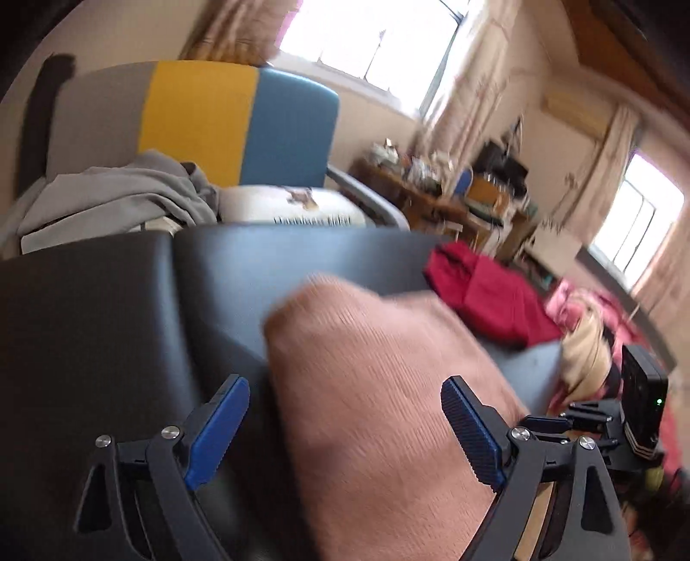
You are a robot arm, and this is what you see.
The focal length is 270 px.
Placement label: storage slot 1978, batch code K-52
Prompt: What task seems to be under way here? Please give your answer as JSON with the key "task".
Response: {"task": "handling a pink knitted item on the sofa, perhaps to fold or tidy it"}

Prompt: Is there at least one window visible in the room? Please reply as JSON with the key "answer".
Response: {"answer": "yes"}

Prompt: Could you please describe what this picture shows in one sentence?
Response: A gripper with blue pads is near a pink knitted item on a dark sofa in a cluttered room, with other cloth items, a striped seat back and curtained windows beyond.

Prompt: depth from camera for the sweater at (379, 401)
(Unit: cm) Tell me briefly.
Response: Looks like 17 centimetres.

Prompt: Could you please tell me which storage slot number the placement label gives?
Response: The label gives storage slot 1978.

